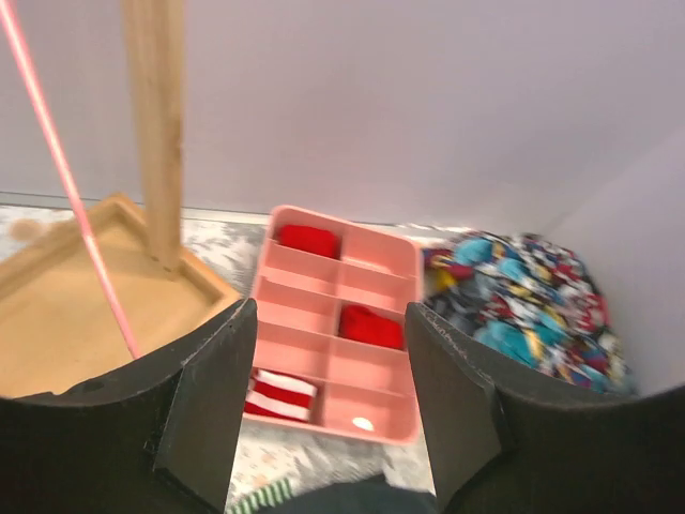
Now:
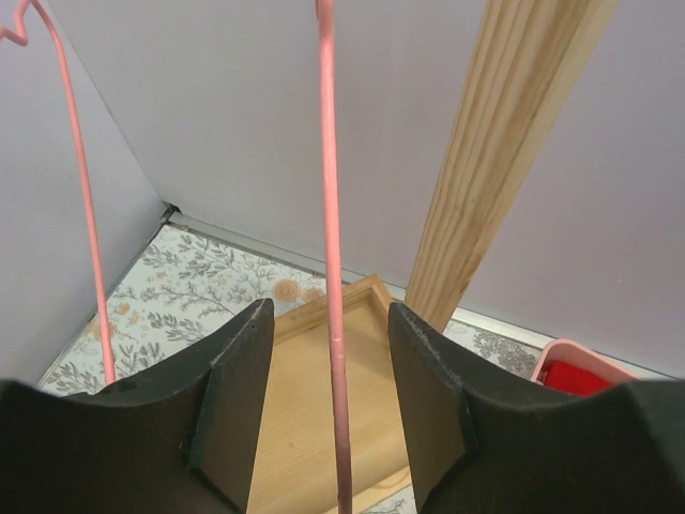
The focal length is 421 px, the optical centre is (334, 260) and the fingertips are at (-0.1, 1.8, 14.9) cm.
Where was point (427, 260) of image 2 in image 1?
[144, 139]
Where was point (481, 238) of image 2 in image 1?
[172, 101]
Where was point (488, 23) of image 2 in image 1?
out of view
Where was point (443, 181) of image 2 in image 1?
[130, 60]
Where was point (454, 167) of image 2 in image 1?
[132, 43]
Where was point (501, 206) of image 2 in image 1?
[175, 63]
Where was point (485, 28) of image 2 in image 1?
out of view
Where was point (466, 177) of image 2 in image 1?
[142, 49]
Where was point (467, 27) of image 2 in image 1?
out of view
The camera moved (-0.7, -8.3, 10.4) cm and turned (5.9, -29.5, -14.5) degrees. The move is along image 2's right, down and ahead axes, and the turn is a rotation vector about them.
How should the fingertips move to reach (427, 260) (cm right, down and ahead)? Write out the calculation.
Match in image 1: (144, 139)
Lens distortion: small
Without the rotation = (144, 139) rotated by (-5.9, 29.5, 14.5) degrees = (399, 179)
Disparity in y = 179 - 260 = -81 px
Pixels from centre = 179 - 260 = -81 px
Depth = (focal length * move down - pixels from centre * move ahead) / disparity = (421 * (-8.3) - (-81) * 10.4) / (-81) = (-3494.3 - (-842.4)) / (-81) = -2651.9 / (-81) = 32.7 cm
Right of the camera = (x - centre x) * depth / focal length = (427 - 334) * 32.7 / 421 = 7.2 cm
Down from the camera = (y - centre y) * depth / focal length = (260 - 260) * 32.7 / 421 = 0.0 cm
From the fingertips = (right, down, depth) - fingertips = (7.2, 0.0, 32.7) - (-0.1, 1.8, 14.9) = (7.3, -1.8, 17.8) cm
Is that point where the fingertips would close? no
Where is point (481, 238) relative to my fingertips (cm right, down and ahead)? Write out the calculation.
Match in image 1: (172, 101)
Lens distortion: small
Without the rotation = (172, 101) rotated by (-5.9, 29.5, 14.5) degrees = (432, 148)
Disparity in y = 148 - 238 = -90 px
Pixels from centre = 148 - 260 = -112 px
Depth = (focal length * move down - pixels from centre * move ahead) / disparity = (421 * (-8.3) - (-112) * 10.4) / (-90) = (-3494.3 - (-1164.8)) / (-90) = -2329.5 / (-90) = 25.9 cm
Right of the camera = (x - centre x) * depth / focal length = (481 - 334) * 25.9 / 421 = 9.0 cm
Down from the camera = (y - centre y) * depth / focal length = (238 - 260) * 25.9 / 421 = -1.4 cm
From the fingertips = (right, down, depth) - fingertips = (9.0, -1.4, 25.9) - (-0.1, 1.8, 14.9) = (9.1, -3.2, 11.0) cm
Is that point where the fingertips would close? no
